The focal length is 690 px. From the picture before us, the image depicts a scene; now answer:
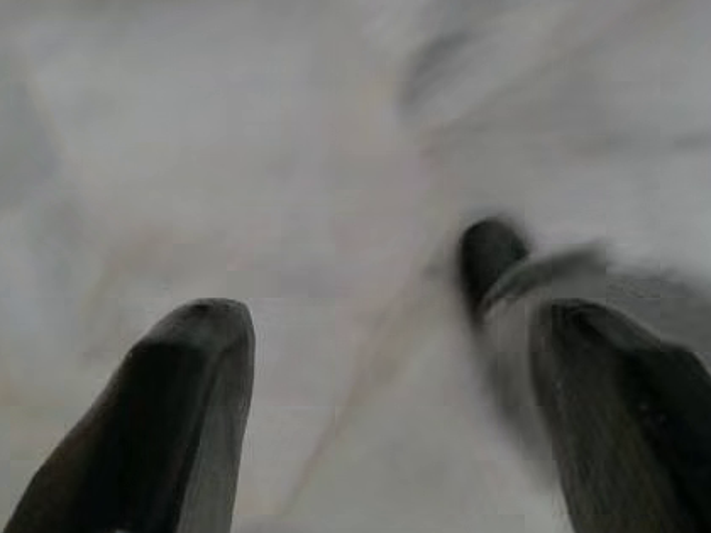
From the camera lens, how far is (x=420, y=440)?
2.071ft

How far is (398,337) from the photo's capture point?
0.628 m

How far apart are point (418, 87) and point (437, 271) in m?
0.168

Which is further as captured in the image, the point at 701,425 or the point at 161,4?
the point at 161,4

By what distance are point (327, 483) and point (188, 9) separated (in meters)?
0.517

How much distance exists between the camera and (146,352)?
0.075 m

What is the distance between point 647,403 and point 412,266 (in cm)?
55.1

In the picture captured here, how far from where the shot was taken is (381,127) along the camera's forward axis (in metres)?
0.632

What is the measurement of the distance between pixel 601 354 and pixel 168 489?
50 mm

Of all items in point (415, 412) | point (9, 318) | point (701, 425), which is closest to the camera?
point (701, 425)

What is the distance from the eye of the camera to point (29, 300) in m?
0.752

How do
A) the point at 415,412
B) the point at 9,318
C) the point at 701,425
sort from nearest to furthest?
the point at 701,425 < the point at 415,412 < the point at 9,318

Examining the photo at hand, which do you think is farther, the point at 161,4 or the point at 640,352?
the point at 161,4

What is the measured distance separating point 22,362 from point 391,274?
0.438 metres

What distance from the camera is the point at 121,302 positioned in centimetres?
72.4

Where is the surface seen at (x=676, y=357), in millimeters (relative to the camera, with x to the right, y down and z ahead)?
(36, 10, 78)

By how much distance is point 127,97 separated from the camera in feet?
2.427

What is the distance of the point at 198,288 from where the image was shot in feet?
2.269

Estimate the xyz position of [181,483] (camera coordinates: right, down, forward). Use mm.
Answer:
(-16, 20, 61)

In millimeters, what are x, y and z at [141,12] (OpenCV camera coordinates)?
(-235, -278, 745)

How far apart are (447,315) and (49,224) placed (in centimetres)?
44.6

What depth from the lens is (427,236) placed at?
61.6 cm
